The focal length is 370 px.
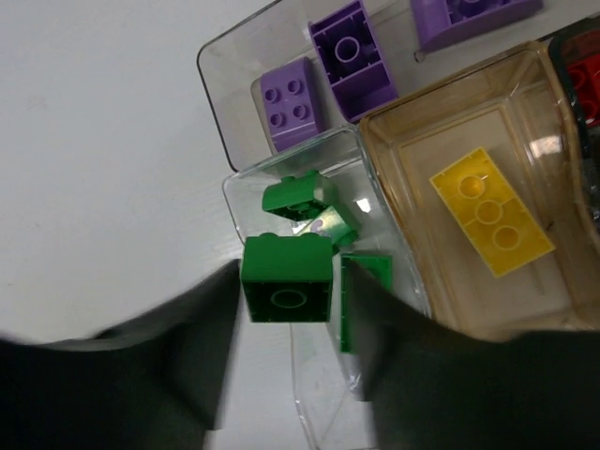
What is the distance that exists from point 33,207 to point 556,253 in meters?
0.429

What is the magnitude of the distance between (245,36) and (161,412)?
197mm

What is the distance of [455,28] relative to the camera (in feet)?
0.635

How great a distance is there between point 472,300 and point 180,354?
18.9 cm

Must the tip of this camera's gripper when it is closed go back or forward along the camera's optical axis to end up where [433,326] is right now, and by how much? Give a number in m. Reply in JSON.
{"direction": "back", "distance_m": 0.067}

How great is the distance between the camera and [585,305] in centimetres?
19.7

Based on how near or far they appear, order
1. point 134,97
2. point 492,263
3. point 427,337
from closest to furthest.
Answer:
point 427,337 < point 492,263 < point 134,97

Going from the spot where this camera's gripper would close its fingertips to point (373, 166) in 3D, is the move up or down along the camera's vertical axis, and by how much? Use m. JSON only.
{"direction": "up", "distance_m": 0.045}

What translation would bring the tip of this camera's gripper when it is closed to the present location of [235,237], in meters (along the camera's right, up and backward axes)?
(-0.048, 0.008, -0.125)

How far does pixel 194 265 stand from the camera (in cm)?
28.8

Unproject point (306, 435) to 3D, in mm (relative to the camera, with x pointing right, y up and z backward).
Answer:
(-2, -155, -265)

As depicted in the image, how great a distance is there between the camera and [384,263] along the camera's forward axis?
0.224 m

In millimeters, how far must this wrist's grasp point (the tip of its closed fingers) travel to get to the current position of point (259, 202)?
81

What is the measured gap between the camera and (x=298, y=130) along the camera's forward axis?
0.750ft

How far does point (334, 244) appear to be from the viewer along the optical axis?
215mm

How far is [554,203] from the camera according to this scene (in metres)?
0.197

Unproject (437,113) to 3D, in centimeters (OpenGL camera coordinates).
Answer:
(7.1, 6.0, -20.2)

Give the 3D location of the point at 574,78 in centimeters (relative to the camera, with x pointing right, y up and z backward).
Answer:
(12.9, 7.0, -17.7)

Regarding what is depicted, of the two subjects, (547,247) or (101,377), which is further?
(547,247)

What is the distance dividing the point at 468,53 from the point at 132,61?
254 mm

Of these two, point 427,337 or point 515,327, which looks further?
point 515,327

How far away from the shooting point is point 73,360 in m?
0.044

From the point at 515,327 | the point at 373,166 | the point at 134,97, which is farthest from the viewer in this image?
the point at 134,97

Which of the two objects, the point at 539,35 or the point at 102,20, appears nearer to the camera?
the point at 539,35

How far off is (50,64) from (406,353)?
1.328 ft

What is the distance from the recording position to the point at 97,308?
1.074 ft

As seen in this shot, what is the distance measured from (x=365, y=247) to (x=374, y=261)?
1.6 cm
